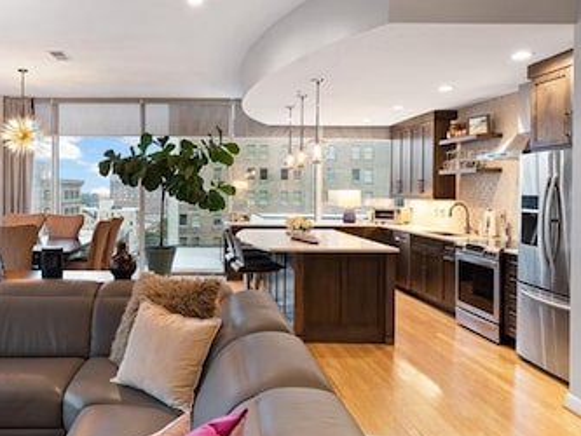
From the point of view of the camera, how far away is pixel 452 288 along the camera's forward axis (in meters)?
6.16

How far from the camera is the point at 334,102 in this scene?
6.21 metres

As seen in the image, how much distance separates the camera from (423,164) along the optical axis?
7589mm

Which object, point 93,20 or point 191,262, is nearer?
point 93,20

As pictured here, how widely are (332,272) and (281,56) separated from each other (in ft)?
6.78

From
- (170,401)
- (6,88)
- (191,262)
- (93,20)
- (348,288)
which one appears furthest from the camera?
(191,262)

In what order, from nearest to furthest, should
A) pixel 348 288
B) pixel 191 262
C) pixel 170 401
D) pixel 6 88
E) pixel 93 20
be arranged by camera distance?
pixel 170 401 < pixel 93 20 < pixel 348 288 < pixel 6 88 < pixel 191 262

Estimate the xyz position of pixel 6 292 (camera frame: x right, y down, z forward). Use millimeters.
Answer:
(-1802, 478, 2960)

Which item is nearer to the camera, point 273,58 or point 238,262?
point 273,58

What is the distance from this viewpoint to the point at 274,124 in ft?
26.7

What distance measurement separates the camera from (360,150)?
8.77 meters

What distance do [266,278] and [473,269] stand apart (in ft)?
7.09

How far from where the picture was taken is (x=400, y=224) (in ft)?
26.9

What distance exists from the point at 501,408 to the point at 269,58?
326cm

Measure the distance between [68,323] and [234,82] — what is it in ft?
15.4

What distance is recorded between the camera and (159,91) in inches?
290

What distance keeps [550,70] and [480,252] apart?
183cm

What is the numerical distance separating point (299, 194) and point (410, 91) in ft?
10.9

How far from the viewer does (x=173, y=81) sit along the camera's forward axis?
6.69 m

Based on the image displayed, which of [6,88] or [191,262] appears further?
[191,262]

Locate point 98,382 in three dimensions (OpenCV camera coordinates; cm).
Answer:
(-98, 85, 248)

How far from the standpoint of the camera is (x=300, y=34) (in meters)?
4.06

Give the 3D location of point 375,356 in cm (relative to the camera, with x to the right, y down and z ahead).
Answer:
(70, 119, 464)
